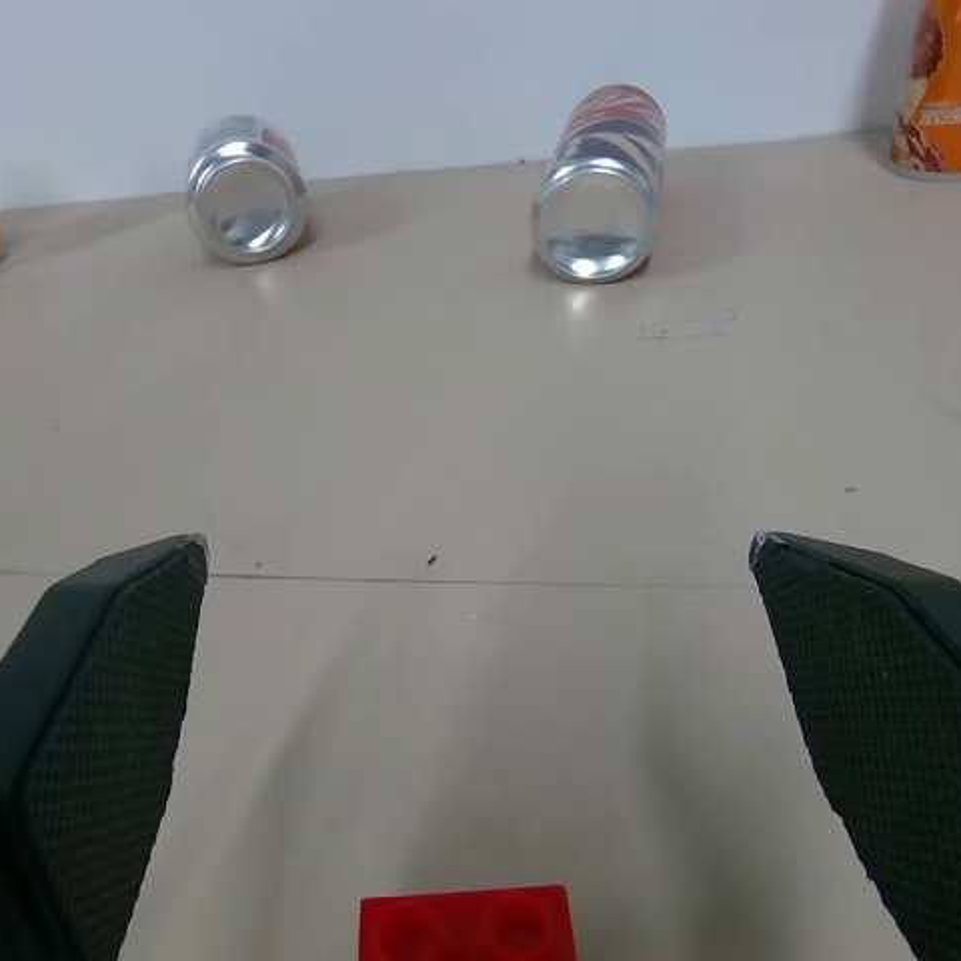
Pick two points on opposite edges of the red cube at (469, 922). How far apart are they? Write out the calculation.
Actual size: about 3.0 cm
Edges: (359, 922), (571, 922)
Size in pixels = 571 - 359 = 212 px
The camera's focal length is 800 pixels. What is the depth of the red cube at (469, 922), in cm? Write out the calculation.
Depth = focal length * actual size / size in pixels = 800 * 3.0 / 212 = 11.3 cm
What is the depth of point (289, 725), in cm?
18.7
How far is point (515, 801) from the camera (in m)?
0.16
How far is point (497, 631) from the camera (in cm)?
20.0
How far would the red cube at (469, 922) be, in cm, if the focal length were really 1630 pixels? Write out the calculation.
Depth = focal length * actual size / size in pixels = 1630 * 3.0 / 212 = 23.1 cm
